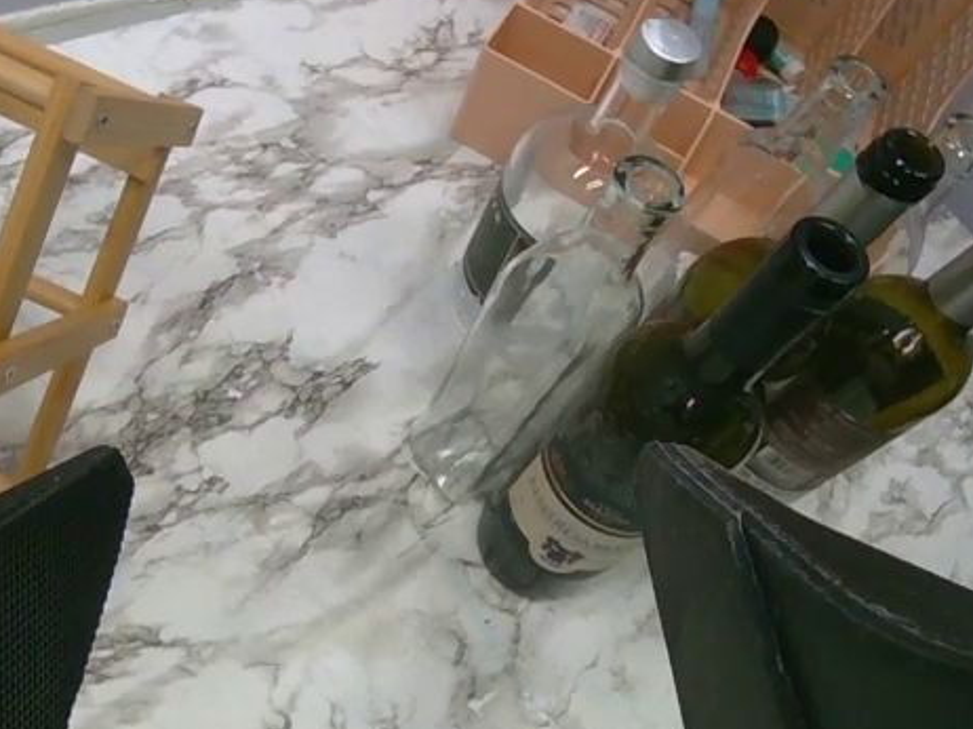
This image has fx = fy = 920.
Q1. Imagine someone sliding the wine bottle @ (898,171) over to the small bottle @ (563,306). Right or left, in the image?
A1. left

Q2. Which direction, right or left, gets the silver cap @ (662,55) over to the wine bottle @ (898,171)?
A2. right

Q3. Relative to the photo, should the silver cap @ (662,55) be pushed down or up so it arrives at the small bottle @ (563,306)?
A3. down

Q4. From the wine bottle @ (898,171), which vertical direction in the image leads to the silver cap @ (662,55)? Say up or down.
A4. up

